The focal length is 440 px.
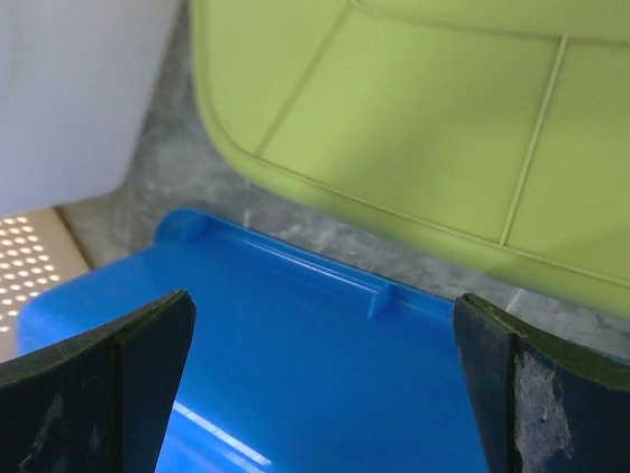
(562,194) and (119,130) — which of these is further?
(119,130)

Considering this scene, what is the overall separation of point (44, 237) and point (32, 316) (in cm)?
20.3

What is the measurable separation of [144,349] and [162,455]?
0.352ft

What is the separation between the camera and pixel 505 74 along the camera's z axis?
137 mm

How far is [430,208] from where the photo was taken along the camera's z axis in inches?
6.02

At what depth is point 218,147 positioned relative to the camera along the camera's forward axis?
20.5 centimetres

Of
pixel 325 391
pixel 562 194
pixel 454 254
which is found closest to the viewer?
pixel 562 194

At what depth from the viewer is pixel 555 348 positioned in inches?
3.57

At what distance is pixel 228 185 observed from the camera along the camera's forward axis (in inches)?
12.29

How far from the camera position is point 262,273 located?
270 millimetres

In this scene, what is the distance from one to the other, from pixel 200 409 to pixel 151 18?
23.7 centimetres

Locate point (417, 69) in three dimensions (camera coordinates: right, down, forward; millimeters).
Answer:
(35, -58, 151)

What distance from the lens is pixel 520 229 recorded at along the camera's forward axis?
137mm

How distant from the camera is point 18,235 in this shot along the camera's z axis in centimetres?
39.4

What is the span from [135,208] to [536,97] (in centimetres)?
32.6

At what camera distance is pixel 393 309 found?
24.4cm

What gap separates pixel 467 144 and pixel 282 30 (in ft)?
0.285

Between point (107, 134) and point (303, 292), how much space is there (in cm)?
18.1

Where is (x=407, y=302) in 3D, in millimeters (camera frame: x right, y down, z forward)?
(52, 37, 245)

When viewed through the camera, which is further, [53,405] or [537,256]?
[537,256]

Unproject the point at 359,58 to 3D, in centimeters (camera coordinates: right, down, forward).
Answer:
(1.7, -6.5, 16.1)

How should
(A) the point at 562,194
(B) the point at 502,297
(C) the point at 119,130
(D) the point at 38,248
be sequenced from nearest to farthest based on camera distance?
(A) the point at 562,194 → (B) the point at 502,297 → (C) the point at 119,130 → (D) the point at 38,248

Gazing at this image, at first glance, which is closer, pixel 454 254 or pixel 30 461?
pixel 30 461
